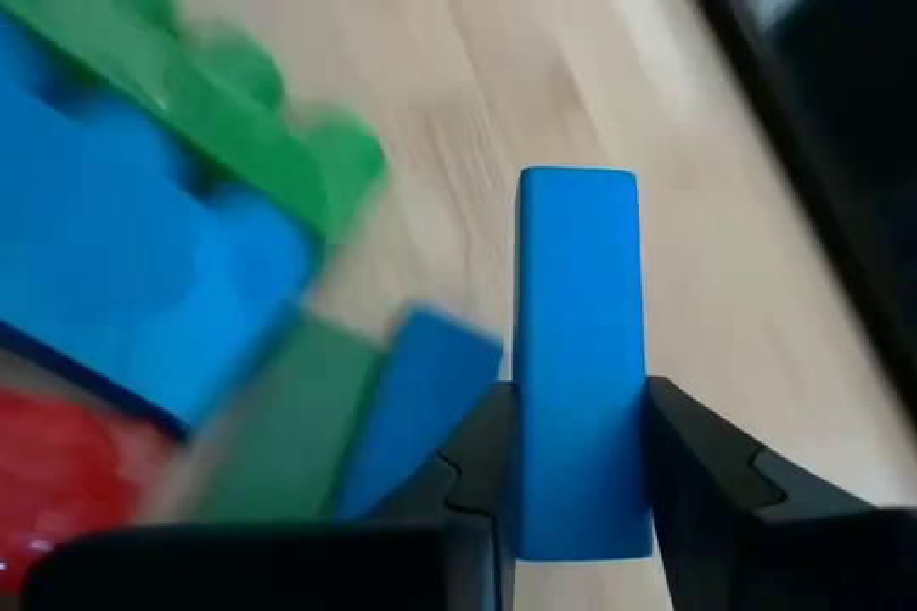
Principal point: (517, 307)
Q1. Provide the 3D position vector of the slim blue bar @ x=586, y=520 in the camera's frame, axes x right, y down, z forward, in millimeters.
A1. (11, 36, 94)

